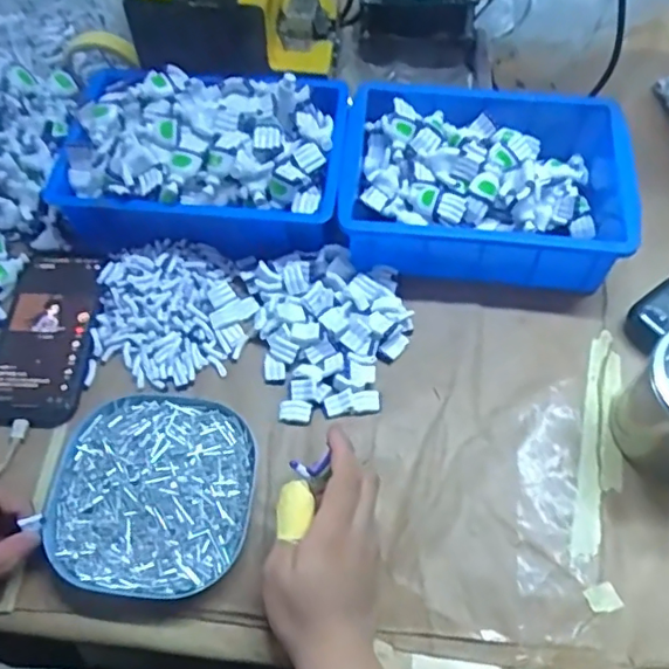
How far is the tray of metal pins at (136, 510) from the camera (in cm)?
48.4
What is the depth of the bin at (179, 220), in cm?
59.3
